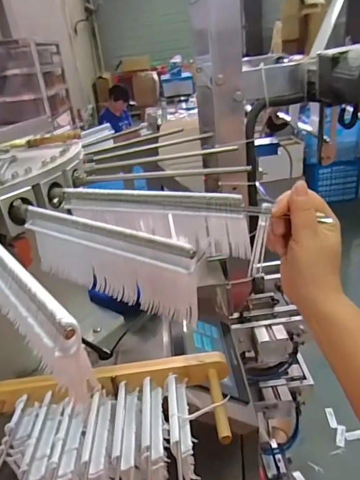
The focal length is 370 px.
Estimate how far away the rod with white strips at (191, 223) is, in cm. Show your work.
Endpoints: (53, 194), (264, 209)
Actual size ≈ 23.9 cm
Size in pixels = √((264 - 53)² + (209 - 194)²) = 212 px
Distance = focal length · actual size / size in pixels = 370 · 23.9 / 212 = 41.7 cm
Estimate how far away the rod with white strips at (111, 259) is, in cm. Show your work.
Endpoints: (25, 225), (198, 280)
Actual size ≈ 17.3 cm
Size in pixels = √((198 - 25)² + (280 - 225)²) = 182 px
Distance = focal length · actual size / size in pixels = 370 · 17.3 / 182 = 35.2 cm
